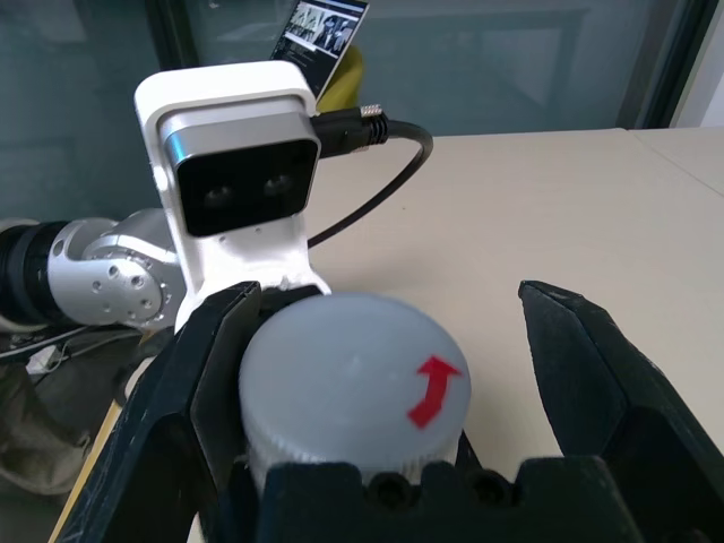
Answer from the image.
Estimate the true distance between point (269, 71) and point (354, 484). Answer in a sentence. Point (269, 71) and point (354, 484) are 131 millimetres apart.
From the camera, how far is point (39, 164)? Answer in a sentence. From the viewpoint of this photo, point (39, 164) is 1113 millimetres away.
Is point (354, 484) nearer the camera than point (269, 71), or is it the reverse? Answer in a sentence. From the camera's viewpoint, the closer of point (354, 484) and point (269, 71) is point (354, 484).
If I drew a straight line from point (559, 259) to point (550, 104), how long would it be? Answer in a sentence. A straight line from point (559, 259) to point (550, 104) would be 865 millimetres long.
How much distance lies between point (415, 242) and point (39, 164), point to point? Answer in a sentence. The actual distance between point (415, 242) and point (39, 164) is close to 1088 millimetres.
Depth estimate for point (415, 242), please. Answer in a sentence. The photo places point (415, 242) at a depth of 479 millimetres.
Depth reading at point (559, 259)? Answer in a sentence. Point (559, 259) is at a depth of 436 millimetres.
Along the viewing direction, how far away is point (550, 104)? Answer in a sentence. Point (550, 104) is at a depth of 1134 millimetres.
